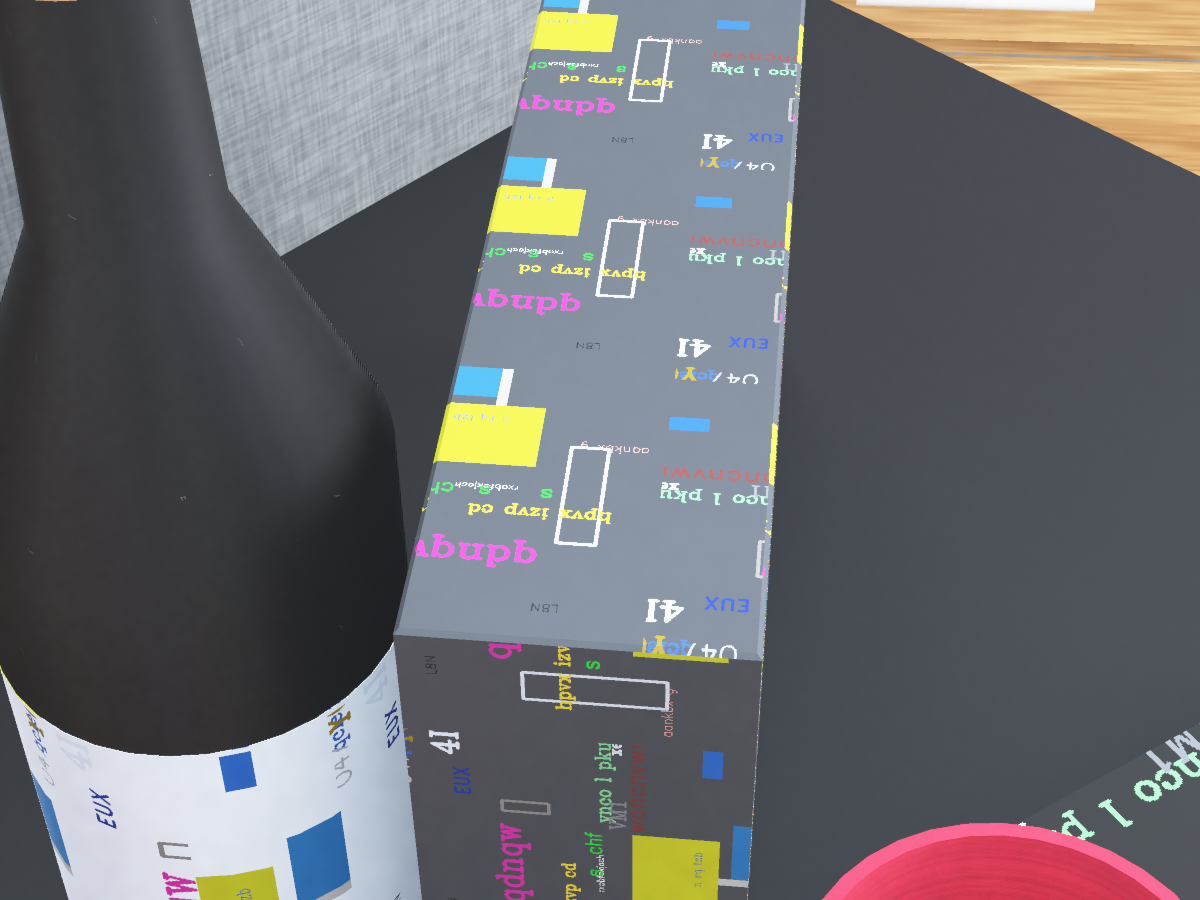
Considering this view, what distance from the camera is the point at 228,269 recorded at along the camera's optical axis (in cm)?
33.7

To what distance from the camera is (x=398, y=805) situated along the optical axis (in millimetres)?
414

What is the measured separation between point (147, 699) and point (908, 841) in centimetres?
15.2

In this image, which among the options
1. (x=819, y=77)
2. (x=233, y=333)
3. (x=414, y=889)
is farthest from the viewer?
(x=819, y=77)

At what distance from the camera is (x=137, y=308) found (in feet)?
1.082

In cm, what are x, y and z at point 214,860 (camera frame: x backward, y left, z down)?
(-39.1, 7.0, 7.4)

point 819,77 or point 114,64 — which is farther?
point 819,77

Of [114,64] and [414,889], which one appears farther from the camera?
[414,889]

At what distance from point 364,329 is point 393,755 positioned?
30.3 centimetres

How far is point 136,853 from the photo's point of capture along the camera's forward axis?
1.286ft

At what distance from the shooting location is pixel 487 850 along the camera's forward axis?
1.179 ft

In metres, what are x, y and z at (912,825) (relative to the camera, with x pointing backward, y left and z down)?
(-0.544, -0.079, 0.094)

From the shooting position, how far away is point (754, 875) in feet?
1.750

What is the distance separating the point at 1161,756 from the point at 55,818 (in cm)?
26.3

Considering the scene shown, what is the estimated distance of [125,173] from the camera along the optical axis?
31.7cm

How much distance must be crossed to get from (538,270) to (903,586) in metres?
0.247

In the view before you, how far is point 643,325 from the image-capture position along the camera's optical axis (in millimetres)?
377

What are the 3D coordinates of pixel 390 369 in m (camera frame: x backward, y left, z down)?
(-0.675, 0.065, -0.025)

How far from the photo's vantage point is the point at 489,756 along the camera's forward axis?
343mm

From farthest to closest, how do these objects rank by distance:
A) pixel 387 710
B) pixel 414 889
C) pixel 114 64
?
pixel 414 889 > pixel 387 710 > pixel 114 64

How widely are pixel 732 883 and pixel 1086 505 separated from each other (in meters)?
0.300

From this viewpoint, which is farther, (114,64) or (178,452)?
(178,452)

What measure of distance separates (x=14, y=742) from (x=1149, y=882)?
0.985ft
